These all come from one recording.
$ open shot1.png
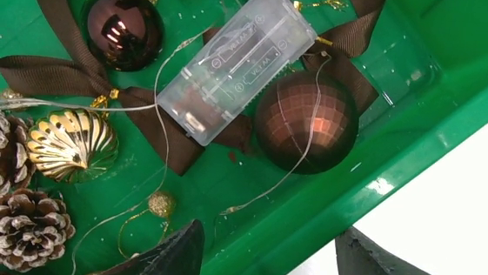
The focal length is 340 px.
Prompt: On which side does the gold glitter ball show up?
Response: left

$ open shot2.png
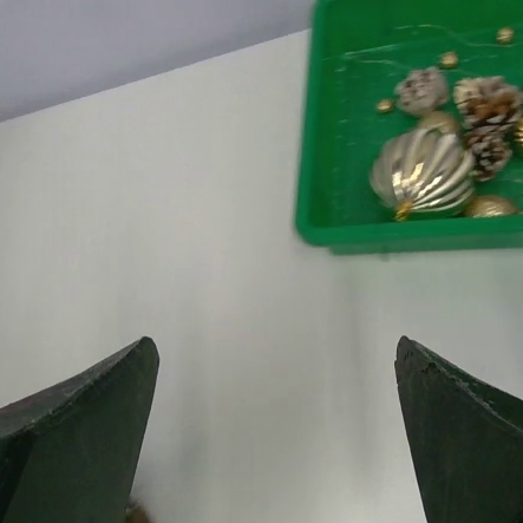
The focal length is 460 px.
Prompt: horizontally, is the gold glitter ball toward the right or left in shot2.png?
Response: right

